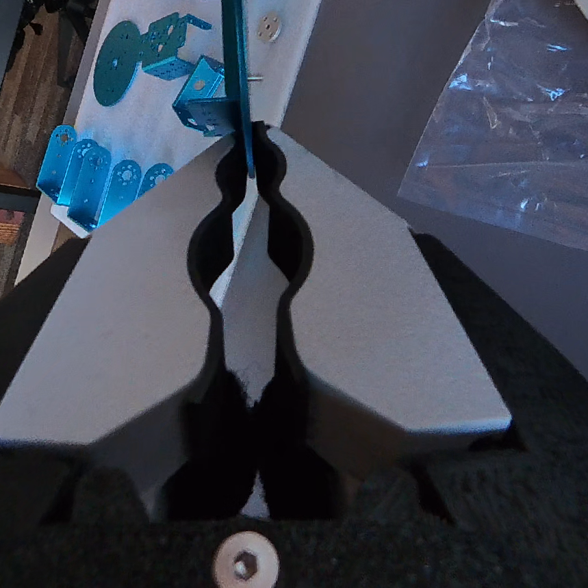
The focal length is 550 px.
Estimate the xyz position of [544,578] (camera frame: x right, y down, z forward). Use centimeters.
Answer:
(2.2, 2.4, 5.7)

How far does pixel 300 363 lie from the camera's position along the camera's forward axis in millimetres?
77

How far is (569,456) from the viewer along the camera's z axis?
2.76 inches

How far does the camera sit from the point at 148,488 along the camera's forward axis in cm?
7.9

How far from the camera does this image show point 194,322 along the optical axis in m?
0.081

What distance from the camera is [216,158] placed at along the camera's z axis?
11.4 centimetres

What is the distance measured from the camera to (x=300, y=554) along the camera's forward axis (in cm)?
5.7

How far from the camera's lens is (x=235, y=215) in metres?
0.346

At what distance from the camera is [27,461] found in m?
0.066

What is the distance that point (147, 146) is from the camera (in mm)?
417

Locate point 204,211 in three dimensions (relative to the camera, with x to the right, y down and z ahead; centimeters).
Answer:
(-1.7, -1.6, 9.9)
